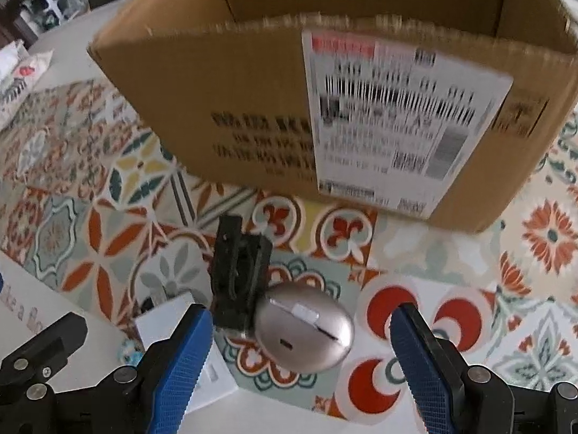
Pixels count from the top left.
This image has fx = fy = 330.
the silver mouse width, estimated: 6.0 cm
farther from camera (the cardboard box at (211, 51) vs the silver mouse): the silver mouse
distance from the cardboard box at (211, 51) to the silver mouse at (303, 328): 14.5 cm
